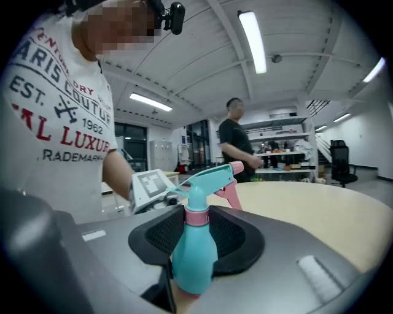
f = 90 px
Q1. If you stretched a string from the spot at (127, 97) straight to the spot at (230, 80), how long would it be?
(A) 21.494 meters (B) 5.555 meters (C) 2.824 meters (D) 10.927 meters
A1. C

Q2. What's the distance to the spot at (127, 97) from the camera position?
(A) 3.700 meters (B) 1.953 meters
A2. B

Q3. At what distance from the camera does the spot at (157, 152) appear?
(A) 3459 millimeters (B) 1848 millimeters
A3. A

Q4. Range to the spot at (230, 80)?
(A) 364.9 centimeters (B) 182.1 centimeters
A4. B

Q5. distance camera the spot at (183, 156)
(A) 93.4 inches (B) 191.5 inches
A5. B

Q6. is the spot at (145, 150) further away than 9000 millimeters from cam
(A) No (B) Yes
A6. A

